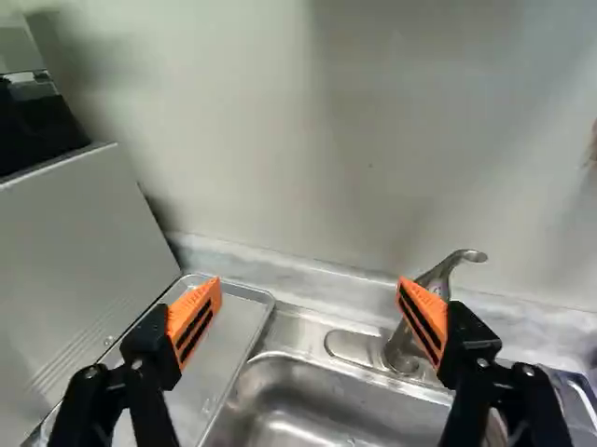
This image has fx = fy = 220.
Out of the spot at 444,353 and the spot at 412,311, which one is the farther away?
The spot at 412,311, it's more distant.

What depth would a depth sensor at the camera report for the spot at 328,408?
Somewhere near 0.438 m.

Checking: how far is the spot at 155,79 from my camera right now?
0.332 m or so.

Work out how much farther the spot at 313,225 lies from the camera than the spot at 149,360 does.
Just about 0.304 m.

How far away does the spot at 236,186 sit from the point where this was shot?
Its depth is about 0.407 m.

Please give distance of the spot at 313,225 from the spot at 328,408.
It comes to 0.364 m.

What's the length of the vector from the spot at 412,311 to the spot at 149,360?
I get 0.157 m.

